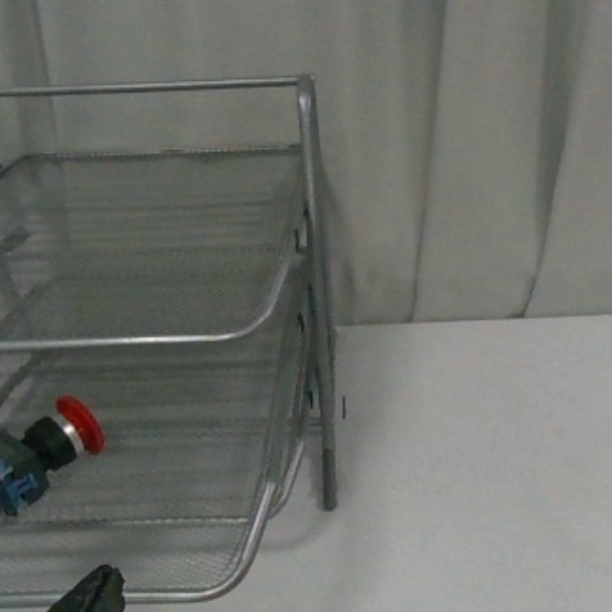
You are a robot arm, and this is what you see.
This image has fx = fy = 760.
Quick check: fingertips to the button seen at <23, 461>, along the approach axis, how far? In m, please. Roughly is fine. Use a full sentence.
For the fingertips to be even with the button seen at <23, 461>, the arm must advance 0.23 m.
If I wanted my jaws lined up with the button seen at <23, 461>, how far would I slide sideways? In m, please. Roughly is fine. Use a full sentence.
The arm's lateral step to align the jaws with the button seen at <23, 461> is 0.17 m to the left.
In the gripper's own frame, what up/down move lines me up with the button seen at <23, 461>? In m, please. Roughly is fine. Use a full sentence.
The gripper's vertical error to the button seen at <23, 461>, expressed in its own frame, is 0.14 m down.
